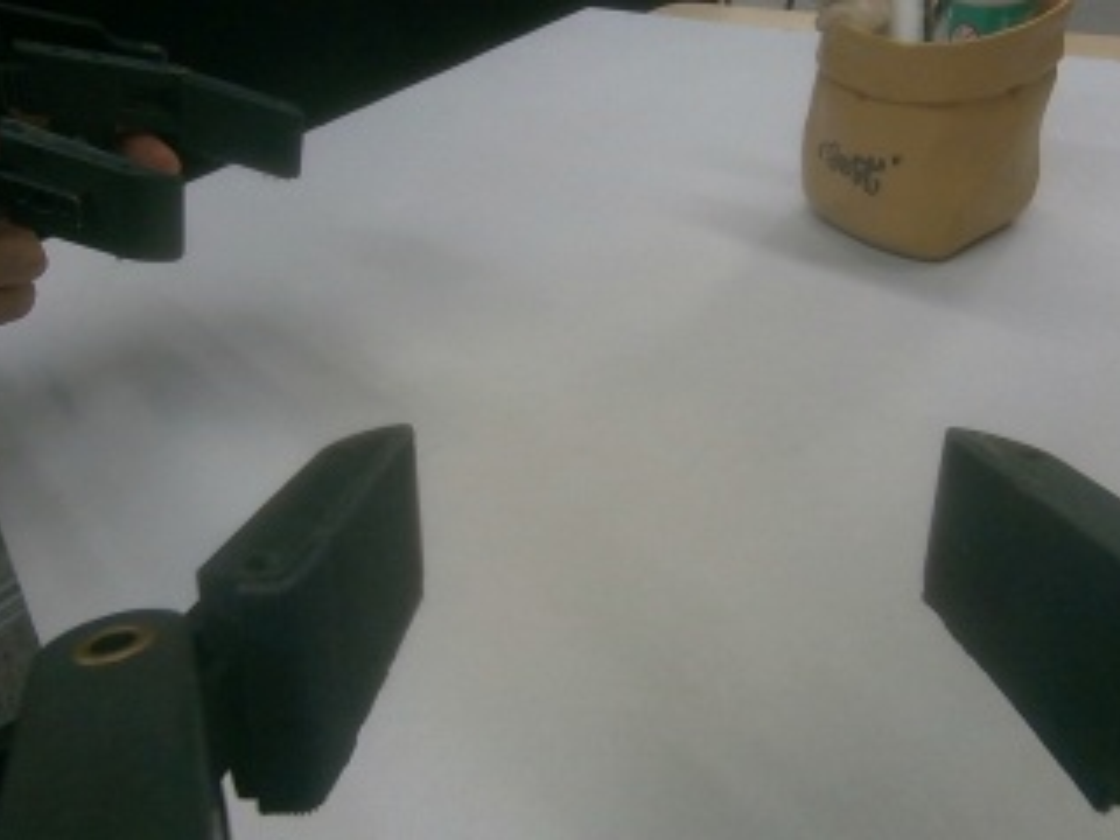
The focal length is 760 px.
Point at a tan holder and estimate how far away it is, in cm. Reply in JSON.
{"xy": [929, 110], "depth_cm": 24.0}
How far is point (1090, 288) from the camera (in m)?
0.25
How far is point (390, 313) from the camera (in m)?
0.31
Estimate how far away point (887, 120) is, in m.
0.25
